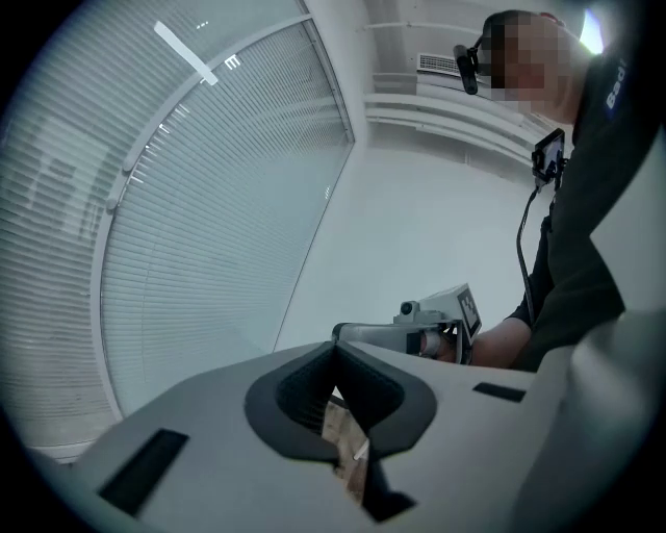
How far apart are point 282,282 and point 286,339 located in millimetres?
570

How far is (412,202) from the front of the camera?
4.008 feet

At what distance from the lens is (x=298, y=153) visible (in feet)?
2.763

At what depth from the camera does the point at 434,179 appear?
1204 millimetres

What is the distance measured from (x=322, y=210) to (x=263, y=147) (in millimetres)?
752

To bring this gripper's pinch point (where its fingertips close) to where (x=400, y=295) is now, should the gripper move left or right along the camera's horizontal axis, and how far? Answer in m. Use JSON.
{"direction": "right", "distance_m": 0.520}

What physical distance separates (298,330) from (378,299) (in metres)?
0.731

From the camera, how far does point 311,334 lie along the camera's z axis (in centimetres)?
127.5

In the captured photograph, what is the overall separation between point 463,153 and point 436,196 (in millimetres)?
762

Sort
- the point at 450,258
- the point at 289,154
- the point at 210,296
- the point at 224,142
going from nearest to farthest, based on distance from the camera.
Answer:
the point at 224,142 → the point at 210,296 → the point at 289,154 → the point at 450,258

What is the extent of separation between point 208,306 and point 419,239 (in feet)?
4.833

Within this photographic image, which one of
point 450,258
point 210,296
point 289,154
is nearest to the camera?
point 210,296

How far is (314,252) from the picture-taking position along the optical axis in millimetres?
1319

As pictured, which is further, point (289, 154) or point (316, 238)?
point (316, 238)

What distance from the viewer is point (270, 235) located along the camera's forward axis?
2.909ft

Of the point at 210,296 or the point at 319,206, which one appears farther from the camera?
the point at 319,206

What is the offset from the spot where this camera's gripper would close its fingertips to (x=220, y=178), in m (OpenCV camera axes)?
(-0.466, -0.407, 0.399)

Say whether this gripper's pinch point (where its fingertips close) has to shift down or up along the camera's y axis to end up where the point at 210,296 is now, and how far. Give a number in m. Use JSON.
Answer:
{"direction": "down", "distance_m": 0.092}

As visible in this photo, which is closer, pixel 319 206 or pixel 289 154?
pixel 289 154

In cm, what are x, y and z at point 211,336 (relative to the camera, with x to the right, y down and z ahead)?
(-62.5, 36.8, 65.2)

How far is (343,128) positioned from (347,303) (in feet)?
5.135

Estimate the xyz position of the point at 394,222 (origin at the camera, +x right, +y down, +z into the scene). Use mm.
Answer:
(515, -361, 1235)

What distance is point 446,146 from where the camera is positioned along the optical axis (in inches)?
48.13

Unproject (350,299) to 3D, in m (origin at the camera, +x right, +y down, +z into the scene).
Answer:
(0.138, 0.274, 1.246)

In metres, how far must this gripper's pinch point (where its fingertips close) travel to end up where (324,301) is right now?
1.197

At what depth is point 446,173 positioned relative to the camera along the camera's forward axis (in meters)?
1.187

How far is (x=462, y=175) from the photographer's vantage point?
3.794ft
